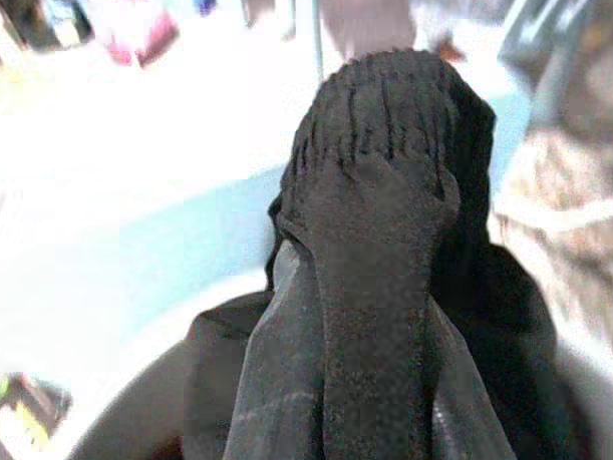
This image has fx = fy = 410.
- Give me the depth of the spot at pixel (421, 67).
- 4.2 in
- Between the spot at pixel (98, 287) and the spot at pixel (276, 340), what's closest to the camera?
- The spot at pixel (276, 340)
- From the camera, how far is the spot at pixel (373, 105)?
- 3.9 in
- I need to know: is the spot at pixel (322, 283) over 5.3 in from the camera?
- No
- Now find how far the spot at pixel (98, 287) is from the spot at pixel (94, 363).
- 2.8 in
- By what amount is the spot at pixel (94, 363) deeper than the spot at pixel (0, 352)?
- 1.4 in
